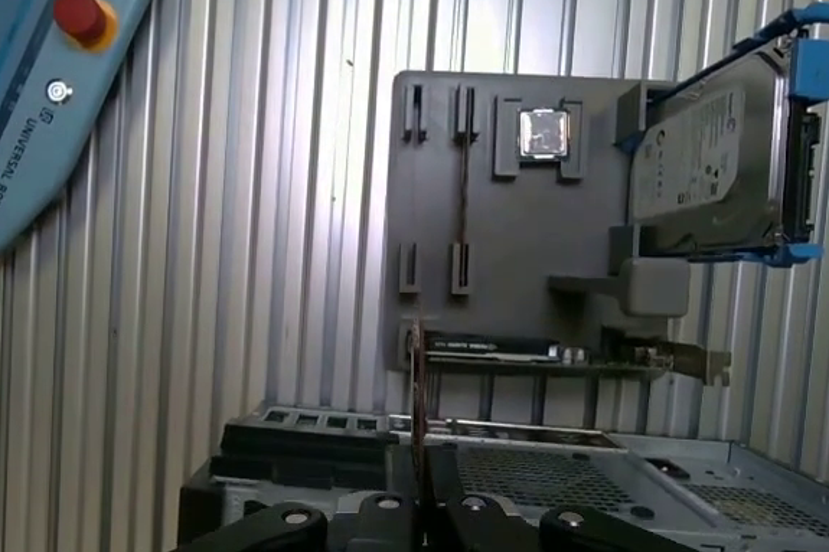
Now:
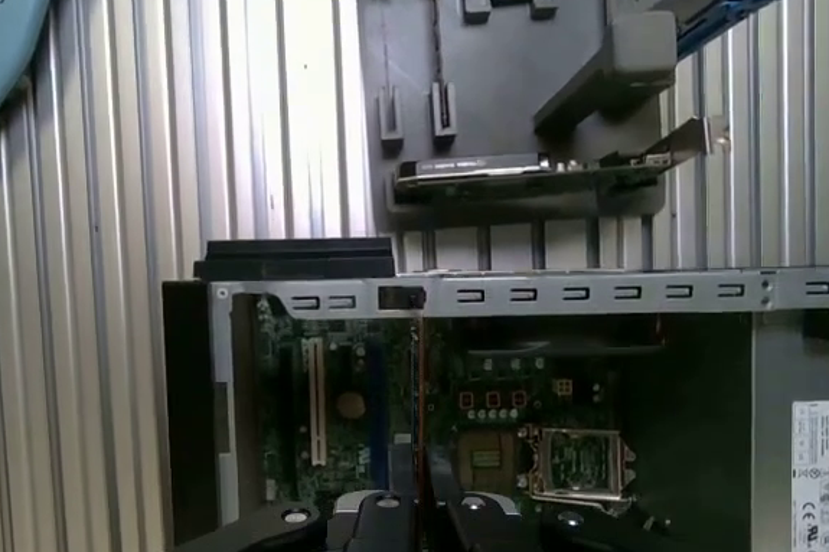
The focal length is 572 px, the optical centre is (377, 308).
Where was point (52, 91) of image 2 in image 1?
[87, 196]
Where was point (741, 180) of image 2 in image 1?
[741, 356]
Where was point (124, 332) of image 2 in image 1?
[132, 434]
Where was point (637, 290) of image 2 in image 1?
hidden
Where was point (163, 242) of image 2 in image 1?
[178, 354]
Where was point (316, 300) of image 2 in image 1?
hidden
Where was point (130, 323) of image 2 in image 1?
[138, 427]
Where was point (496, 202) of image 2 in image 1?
hidden
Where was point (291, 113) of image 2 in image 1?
[315, 244]
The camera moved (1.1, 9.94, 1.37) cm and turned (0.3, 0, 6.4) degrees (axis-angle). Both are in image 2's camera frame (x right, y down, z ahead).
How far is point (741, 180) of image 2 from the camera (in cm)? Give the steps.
Same point in image 1: (741, 356)
Lens distortion: small
Without the rotation = (741, 356) rotated by (-0.3, 0, -6.4) degrees = (744, 318)
Shift in y = 318 - 180 = 138 px
Pixels from centre = 318 - 308 = 10 px
Depth = (focal length * move down - pixels from centre * move ahead) / shift = (572 * 9.94 - 10 * 1.37) / 138 = (5685.68 - 13.7) / 138 = 5671.98 / 138 = 41.1 cm
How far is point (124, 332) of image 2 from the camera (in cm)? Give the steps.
Same point in image 1: (132, 434)
Lens distortion: small
Without the rotation = (132, 434) rotated by (-0.3, 0, -6.4) degrees = (147, 464)
Shift in y = 464 - 332 = 132 px
Pixels from centre = 464 - 308 = 156 px
Depth = (focal length * move down - pixels from centre * move ahead) / shift = (572 * 9.94 - 156 * 1.37) / 132 = (5685.68 - 213.72) / 132 = 5471.96 / 132 = 41.5 cm
